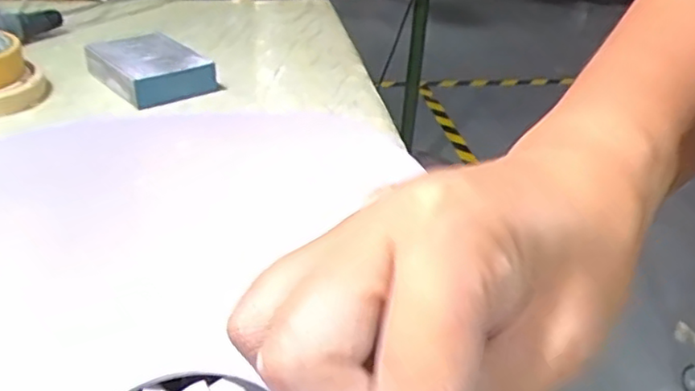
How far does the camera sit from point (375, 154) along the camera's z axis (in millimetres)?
468

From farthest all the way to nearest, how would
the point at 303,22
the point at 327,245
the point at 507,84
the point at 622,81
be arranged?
the point at 507,84, the point at 303,22, the point at 622,81, the point at 327,245

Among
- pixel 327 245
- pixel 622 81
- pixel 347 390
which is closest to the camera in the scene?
pixel 347 390

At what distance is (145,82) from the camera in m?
0.484

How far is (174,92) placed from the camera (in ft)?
1.660

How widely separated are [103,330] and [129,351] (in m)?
0.019

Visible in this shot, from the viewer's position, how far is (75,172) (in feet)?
1.009

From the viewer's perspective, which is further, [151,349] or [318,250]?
[151,349]

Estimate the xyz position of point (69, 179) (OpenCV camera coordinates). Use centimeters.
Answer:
(-13.4, -0.8, 31.0)

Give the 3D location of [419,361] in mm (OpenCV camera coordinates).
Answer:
(14, 33, 129)

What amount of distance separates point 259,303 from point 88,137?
0.179m

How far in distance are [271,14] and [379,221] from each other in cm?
58.6

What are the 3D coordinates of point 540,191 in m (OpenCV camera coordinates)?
(0.045, -0.001, 0.151)

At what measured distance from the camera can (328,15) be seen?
71.9 cm

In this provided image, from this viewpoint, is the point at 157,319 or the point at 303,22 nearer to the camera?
the point at 157,319

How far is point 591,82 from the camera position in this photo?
0.251 meters

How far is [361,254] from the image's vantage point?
150 mm

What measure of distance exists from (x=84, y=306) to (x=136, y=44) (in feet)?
0.901

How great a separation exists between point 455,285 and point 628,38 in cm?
19.4

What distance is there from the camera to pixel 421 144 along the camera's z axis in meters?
1.770

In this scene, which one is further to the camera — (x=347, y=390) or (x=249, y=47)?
(x=249, y=47)

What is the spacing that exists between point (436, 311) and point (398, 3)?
2605 millimetres

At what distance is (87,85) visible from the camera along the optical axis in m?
0.523
